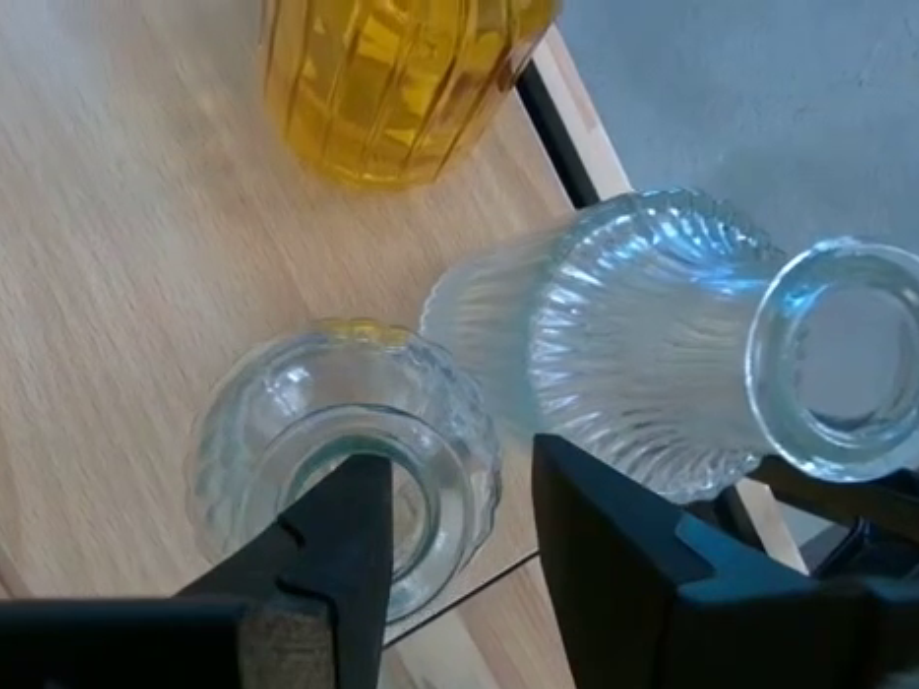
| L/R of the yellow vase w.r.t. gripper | Left. |
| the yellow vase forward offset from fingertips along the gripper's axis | 0.03 metres. |
